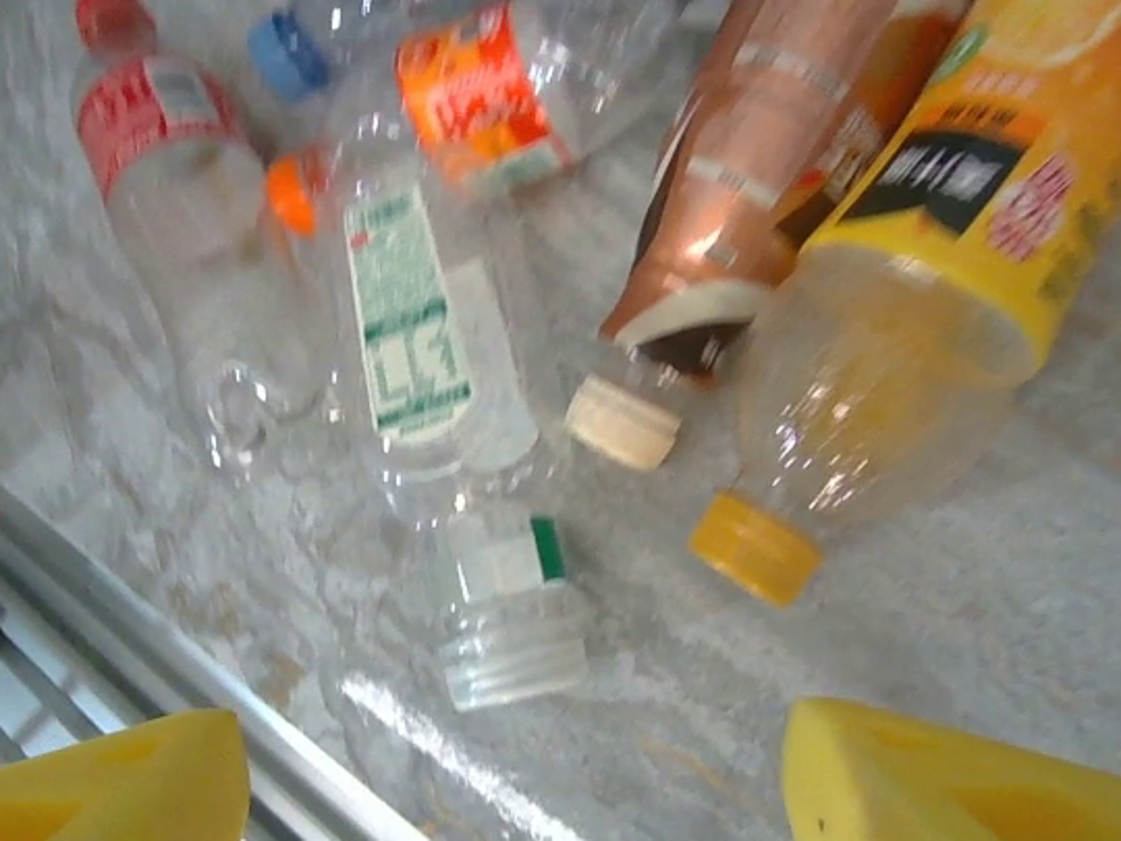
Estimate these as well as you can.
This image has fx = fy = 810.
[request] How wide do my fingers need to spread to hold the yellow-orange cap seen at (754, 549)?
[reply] 0.018 m
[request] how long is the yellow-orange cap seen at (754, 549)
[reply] 0.029 m
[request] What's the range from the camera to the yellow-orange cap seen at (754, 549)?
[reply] 0.196 m
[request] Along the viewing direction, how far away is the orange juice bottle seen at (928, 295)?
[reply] 0.182 m
